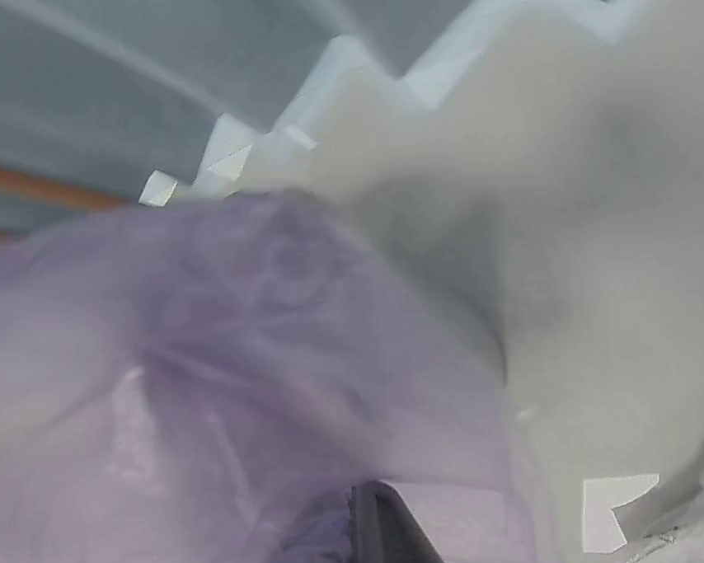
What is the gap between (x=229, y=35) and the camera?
0.41 metres

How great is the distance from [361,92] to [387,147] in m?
0.09

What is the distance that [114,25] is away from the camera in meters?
0.33

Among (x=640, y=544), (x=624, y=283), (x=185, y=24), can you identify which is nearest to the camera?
(x=640, y=544)

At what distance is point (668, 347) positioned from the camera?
0.950 ft

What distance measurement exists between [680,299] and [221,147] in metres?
0.62

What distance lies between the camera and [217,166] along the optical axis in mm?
641

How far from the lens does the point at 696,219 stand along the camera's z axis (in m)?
0.29

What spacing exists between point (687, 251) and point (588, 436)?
0.570 ft

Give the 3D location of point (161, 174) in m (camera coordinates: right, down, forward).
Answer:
(-0.274, -0.154, 0.574)

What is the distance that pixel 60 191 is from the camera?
1.393ft

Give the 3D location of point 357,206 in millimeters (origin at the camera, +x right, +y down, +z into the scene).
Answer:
(6, -86, 482)

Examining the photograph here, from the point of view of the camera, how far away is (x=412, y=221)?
439 millimetres

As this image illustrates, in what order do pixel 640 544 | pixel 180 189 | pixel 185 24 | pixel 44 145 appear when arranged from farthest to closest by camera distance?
pixel 180 189
pixel 44 145
pixel 185 24
pixel 640 544

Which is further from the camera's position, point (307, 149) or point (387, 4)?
point (307, 149)

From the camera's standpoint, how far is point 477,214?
0.40 m

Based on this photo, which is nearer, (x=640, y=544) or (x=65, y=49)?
(x=640, y=544)

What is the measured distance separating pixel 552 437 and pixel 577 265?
0.15m

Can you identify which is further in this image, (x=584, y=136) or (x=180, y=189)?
(x=180, y=189)

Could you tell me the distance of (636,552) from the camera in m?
0.24

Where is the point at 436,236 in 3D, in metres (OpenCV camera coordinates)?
(0.085, -0.045, 0.420)

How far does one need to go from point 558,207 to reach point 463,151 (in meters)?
0.12

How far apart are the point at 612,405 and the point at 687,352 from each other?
0.07 metres
